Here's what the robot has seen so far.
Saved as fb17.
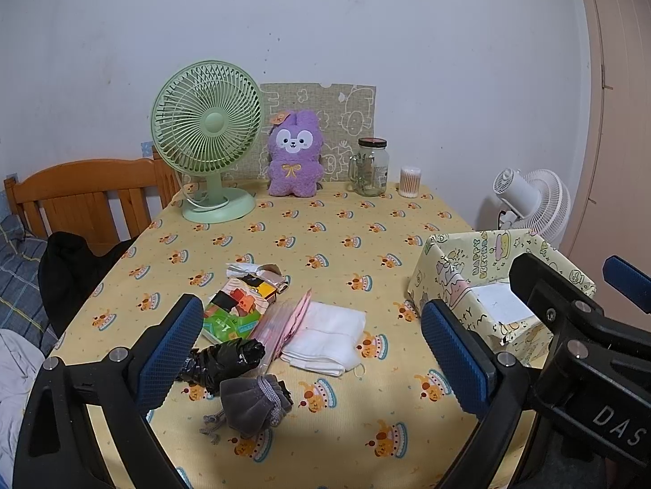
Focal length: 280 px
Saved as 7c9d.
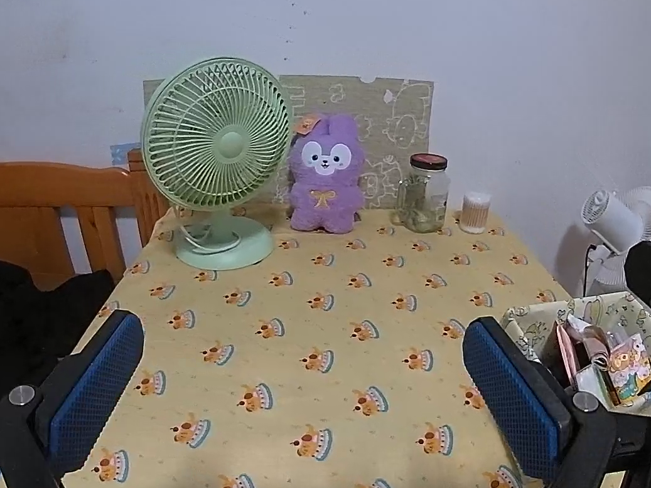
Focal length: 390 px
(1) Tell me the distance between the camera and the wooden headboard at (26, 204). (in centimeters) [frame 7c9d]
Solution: 78.8 cm, roughly.
